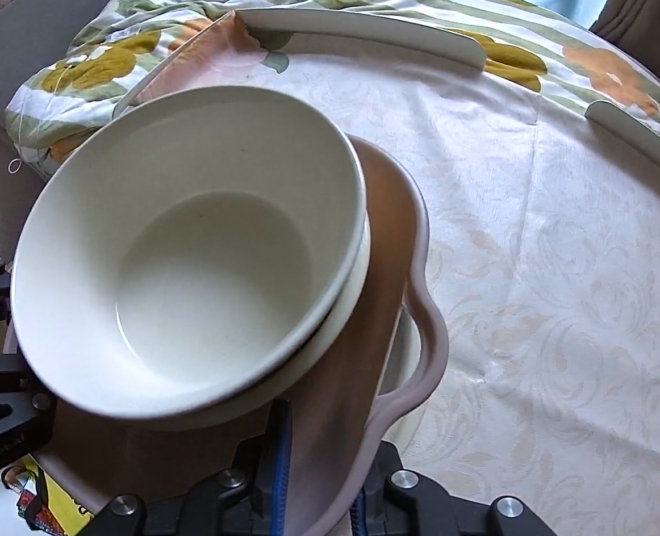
From where the picture was taken, the spot at [204, 489] is about 6 cm away.
The image puts the spot at [176, 159] at a depth of 11 cm.
From the viewpoint of this photo, the pale floral cloth at [568, 277] is 17 cm away.
The bowls at [199, 288] lie at roughly 11 cm from the camera.
The direct distance between the bowls at [199, 288] and the spot at [204, 489] works out to 6 cm.
